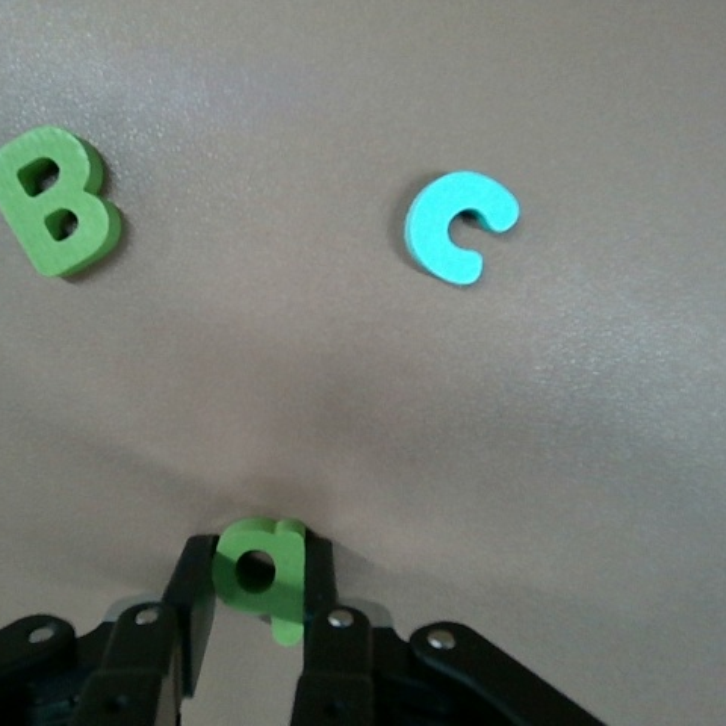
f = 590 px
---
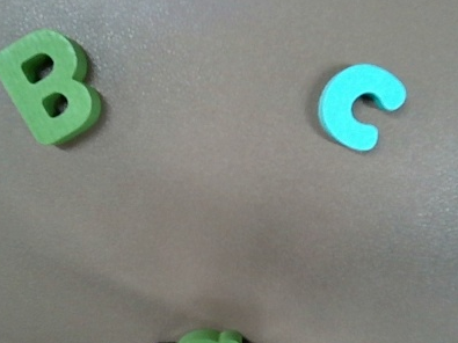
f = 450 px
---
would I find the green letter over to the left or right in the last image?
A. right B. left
B

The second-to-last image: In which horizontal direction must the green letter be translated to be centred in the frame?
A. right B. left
A

